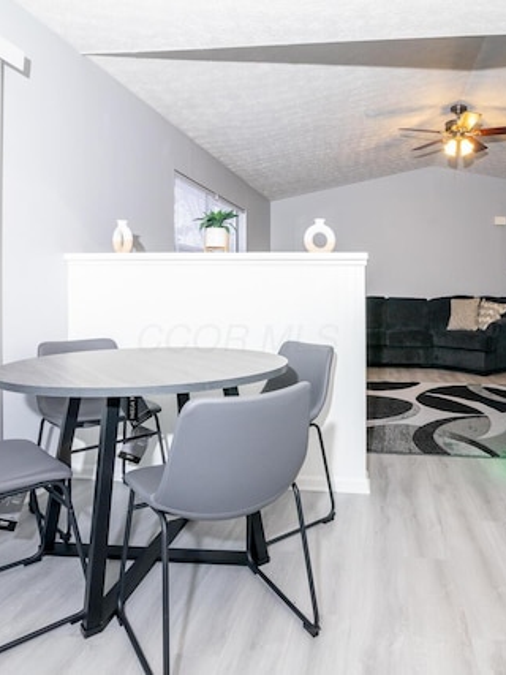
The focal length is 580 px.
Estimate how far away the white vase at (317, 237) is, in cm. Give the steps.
Opposite edges: (319, 217), (319, 253)
Physical size ≈ 17.6 cm
Apparent size = 253 - 217 = 36 px
Depth = focal length * physical size / apparent size = 580 * 17.6 / 36 = 283.6 cm
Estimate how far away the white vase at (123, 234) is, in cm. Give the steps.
Opposite edges: (122, 219), (122, 253)
Physical size ≈ 18.4 cm
Apparent size = 253 - 219 = 34 px
Depth = focal length * physical size / apparent size = 580 * 18.4 / 34 = 313.9 cm
